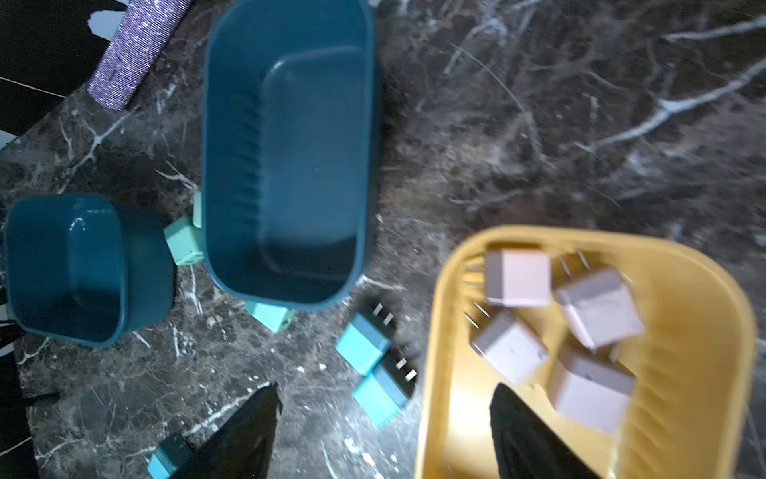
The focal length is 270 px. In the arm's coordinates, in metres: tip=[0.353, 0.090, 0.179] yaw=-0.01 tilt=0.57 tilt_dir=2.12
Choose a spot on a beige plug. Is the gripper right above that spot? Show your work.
Beige plug: pixel (591, 386)
Where the gripper would land: (437, 303)
Offset right in the picture ~ 0.112 m
Offset up in the picture ~ -0.041 m
Picture right, in the arm's axes = (cos(yaw), sin(yaw)) = (cos(-0.01), sin(-0.01)) = (1.000, -0.010)
Picture up, in the arm's axes = (-sin(yaw), cos(yaw)) = (0.010, 1.000)
Move = offset right * picture right + offset up * picture up = 0.112 * (1.000, -0.010) + (-0.041) * (0.010, 1.000) = (0.112, -0.042) m
New position = tip + move = (0.353, 0.090) + (0.112, -0.042) = (0.465, 0.048) m
Length of the move = sqrt(0.112**2 + (-0.042)**2) = 0.120 m
Lined up (within 0.02 m)? 0.120 >= 0.02, so no
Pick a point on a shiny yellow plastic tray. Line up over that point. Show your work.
Shiny yellow plastic tray: pixel (690, 361)
Where the gripper would land: (437, 303)
Offset right in the picture ~ 0.165 m
Offset up in the picture ~ -0.017 m
Picture right, in the arm's axes = (cos(yaw), sin(yaw)) = (cos(-0.01), sin(-0.01)) = (1.000, -0.010)
Picture up, in the arm's axes = (-sin(yaw), cos(yaw)) = (0.010, 1.000)
Move = offset right * picture right + offset up * picture up = 0.165 * (1.000, -0.010) + (-0.017) * (0.010, 1.000) = (0.165, -0.019) m
New position = tip + move = (0.353, 0.090) + (0.165, -0.019) = (0.518, 0.071) m
Length of the move = sqrt(0.165**2 + (-0.019)**2) = 0.166 m
Lined up to begin with (within 0.02 m)? 0.166 >= 0.02, so no
